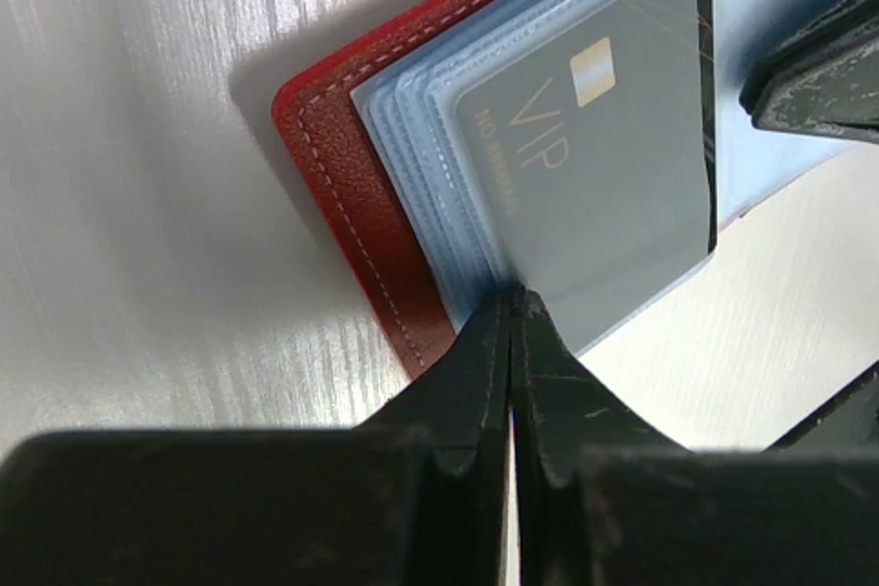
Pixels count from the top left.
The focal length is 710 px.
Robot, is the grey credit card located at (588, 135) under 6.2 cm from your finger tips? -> yes
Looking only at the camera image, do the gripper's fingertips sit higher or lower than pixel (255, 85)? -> lower
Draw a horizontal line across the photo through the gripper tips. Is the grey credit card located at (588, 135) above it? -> yes
